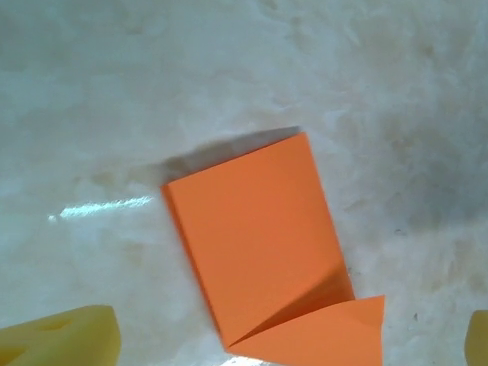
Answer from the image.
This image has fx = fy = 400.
Input: Suppose you drive the end effector forward by 6 centimeters. Would you still come up short of the paper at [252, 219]?
Output: Yes
Input: Does the direction the gripper faces take it within 2 centimeters of the paper?
Output: No
